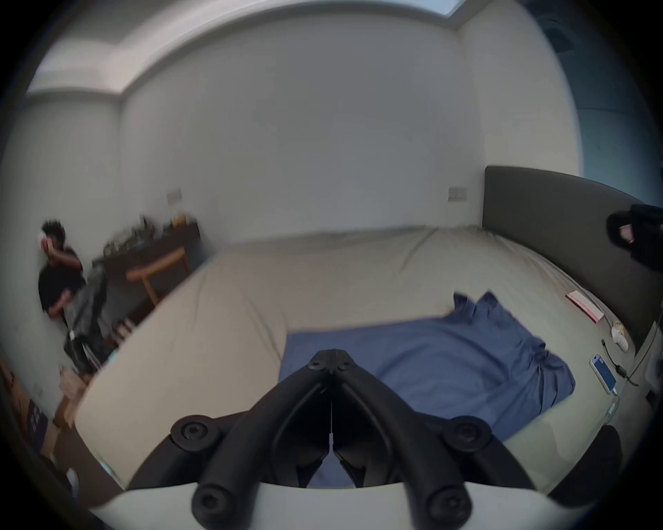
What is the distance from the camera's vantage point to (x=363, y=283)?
0.71 metres

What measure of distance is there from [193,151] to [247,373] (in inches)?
60.60

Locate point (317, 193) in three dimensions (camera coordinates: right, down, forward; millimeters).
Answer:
(-97, -475, 1236)

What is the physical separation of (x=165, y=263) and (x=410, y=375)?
1.26m

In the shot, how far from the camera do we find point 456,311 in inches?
18.41

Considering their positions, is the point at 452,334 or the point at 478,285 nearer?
the point at 452,334

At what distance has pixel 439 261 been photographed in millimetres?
811

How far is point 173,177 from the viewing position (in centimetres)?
112.9

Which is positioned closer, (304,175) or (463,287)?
(463,287)

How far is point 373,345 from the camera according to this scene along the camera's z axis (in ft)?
1.46

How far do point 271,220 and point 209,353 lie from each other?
1042 mm

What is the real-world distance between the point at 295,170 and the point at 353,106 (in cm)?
58.4

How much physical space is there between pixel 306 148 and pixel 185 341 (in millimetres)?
1211

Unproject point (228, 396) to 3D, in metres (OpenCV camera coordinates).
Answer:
(-0.224, 0.283, 0.324)

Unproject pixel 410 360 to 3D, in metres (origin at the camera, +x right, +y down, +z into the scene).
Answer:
(0.177, 0.212, 0.385)

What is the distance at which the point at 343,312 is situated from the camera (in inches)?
22.66

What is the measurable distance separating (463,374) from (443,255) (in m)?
0.68

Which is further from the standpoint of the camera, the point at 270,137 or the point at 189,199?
the point at 189,199

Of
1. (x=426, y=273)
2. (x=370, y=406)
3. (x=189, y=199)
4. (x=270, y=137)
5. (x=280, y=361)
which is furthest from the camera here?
(x=189, y=199)

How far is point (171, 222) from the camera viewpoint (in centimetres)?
114.1

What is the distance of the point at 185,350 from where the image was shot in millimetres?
435

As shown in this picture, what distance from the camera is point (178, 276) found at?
3.407 ft

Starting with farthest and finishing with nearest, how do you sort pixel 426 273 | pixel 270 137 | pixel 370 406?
pixel 270 137 > pixel 426 273 > pixel 370 406
